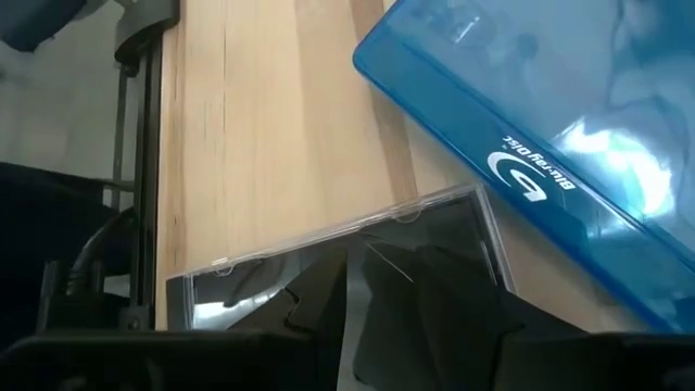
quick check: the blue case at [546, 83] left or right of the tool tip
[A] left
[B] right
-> B
